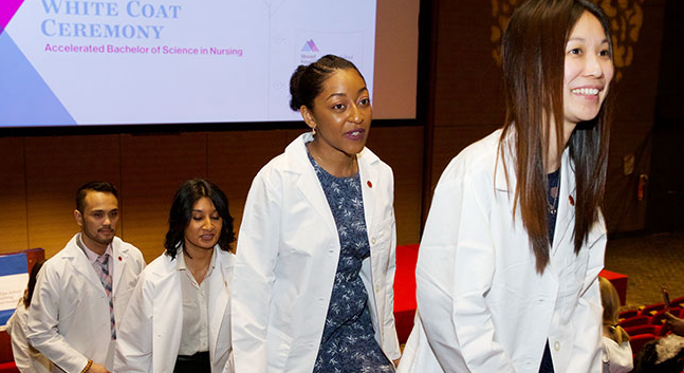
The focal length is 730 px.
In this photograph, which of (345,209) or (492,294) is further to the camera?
(345,209)

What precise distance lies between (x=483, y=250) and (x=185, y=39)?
563 cm

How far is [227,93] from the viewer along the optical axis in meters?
7.02

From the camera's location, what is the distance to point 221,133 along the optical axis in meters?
7.17

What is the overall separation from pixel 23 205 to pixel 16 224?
0.60ft

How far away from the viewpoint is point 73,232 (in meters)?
6.61

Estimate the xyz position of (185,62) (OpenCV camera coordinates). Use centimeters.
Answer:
(-145, -115, 671)

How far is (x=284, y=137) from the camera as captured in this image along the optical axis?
754cm

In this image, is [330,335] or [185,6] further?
[185,6]

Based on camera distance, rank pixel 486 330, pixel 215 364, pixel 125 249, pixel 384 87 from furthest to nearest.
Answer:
1. pixel 384 87
2. pixel 125 249
3. pixel 215 364
4. pixel 486 330

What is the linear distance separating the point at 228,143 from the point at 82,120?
4.75 feet

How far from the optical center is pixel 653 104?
985 centimetres

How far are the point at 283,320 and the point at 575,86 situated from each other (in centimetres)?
122

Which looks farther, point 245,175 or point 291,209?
point 245,175

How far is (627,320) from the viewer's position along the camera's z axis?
5.01 metres

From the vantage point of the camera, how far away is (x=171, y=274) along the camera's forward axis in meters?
2.94

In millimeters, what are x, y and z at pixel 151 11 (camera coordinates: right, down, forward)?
(-1693, -1561, 6441)

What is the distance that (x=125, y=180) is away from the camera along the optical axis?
6.80m

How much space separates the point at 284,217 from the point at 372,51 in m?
5.65

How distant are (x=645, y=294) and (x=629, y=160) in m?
3.07

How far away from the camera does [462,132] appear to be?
337 inches

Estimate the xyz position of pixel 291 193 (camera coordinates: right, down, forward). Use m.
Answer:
(-0.16, 0.02, 2.35)

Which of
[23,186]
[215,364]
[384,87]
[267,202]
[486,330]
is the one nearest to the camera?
[486,330]
